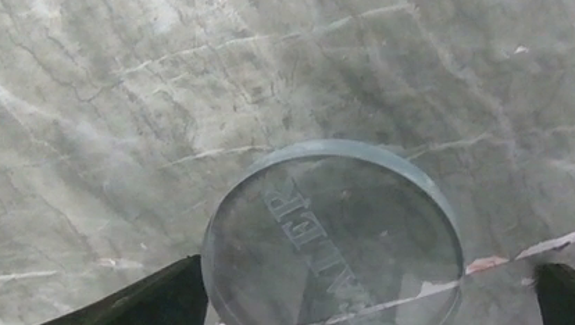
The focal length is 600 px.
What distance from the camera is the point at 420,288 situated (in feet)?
0.478

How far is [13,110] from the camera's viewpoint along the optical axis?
152mm

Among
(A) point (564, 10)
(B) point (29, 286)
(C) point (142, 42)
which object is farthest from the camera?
(B) point (29, 286)

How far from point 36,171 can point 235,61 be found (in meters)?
0.058

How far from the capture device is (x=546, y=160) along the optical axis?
0.131 m

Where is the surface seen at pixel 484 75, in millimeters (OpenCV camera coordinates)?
(43, -19, 127)

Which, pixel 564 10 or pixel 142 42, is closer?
pixel 564 10

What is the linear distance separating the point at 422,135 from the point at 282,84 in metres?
0.033

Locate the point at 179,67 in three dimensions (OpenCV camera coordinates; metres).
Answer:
(-0.023, -0.021, 0.140)

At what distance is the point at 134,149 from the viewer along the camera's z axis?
0.150 meters

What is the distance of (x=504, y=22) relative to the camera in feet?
0.400

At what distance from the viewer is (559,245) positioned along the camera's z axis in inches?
5.43

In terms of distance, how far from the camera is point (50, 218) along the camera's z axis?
0.532 feet

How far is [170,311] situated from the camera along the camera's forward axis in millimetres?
132

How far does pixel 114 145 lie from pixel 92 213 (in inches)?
0.80

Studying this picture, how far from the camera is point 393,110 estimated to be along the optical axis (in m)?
0.134

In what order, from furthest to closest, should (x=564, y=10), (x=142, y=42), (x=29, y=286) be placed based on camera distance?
(x=29, y=286)
(x=142, y=42)
(x=564, y=10)

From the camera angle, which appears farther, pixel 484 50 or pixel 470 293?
pixel 470 293

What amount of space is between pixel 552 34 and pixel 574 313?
0.190 ft

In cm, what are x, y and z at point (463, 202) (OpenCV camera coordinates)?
(4.2, 0.9, 13.9)

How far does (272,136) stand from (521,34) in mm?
60

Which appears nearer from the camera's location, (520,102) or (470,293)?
(520,102)
